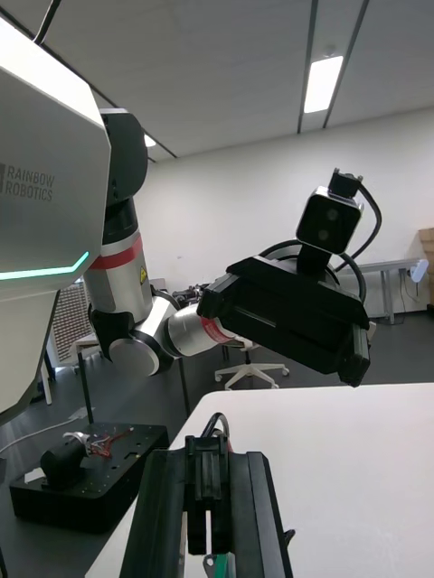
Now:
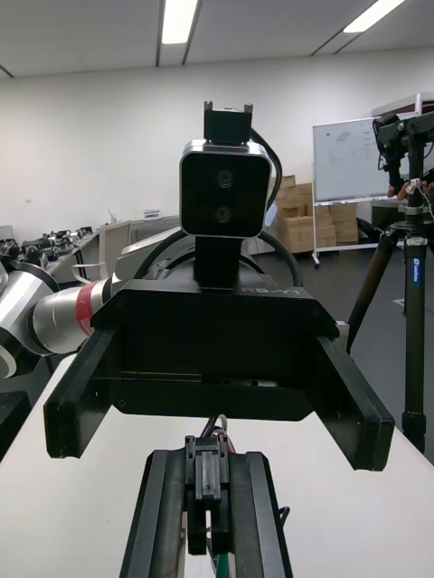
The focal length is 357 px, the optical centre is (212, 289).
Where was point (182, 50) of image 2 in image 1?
[323, 116]
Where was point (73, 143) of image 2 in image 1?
[220, 206]
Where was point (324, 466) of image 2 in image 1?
out of view
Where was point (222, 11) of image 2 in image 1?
[364, 75]
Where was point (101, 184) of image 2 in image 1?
[242, 241]
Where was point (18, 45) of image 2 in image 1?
[183, 133]
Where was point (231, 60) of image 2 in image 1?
[373, 117]
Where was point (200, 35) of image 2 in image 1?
[341, 100]
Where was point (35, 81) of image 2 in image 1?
[193, 159]
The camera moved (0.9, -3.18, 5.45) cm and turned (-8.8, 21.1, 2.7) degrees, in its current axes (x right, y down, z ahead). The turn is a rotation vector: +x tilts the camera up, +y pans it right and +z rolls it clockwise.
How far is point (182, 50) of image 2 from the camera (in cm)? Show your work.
Same point in image 1: (323, 116)
Lens distortion: too large to triangulate
Estimated depth ≈ 406.6 cm
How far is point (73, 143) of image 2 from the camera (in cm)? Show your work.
Same point in image 1: (220, 206)
Lens distortion: small
With the camera's turn undone = (220, 206) rotated by (8.8, -21.1, -2.7) degrees = (74, 140)
Disparity in y = 140 − 143 = -3 px, too small to triangulate
Estimated depth ≈ 441.5 cm
